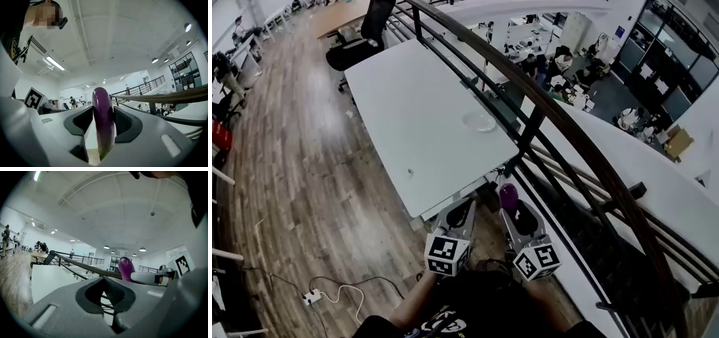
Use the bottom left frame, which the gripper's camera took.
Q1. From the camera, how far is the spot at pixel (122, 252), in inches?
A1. 260.4 inches.

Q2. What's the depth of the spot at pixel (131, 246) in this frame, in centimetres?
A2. 530.9 centimetres.

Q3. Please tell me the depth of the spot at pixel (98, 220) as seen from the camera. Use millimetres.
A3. 2850 millimetres.

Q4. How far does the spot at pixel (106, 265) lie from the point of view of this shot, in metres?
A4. 7.679 metres.

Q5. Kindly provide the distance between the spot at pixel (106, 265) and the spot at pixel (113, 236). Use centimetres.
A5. 480.4 centimetres.

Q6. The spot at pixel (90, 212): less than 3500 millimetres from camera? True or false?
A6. True.

